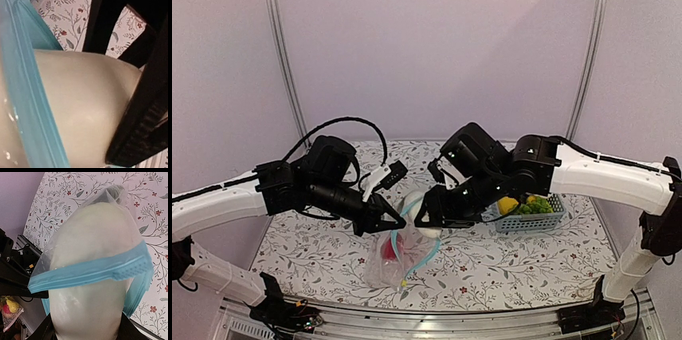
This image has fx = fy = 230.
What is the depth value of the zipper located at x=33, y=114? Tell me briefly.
About 0.078 m from the camera.
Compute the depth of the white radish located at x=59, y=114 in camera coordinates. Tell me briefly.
Depth: 0.084 m.
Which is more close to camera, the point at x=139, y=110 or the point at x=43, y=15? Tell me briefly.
The point at x=139, y=110, it seems.
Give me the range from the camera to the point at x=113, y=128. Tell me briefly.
It's roughly 0.090 m from the lens.
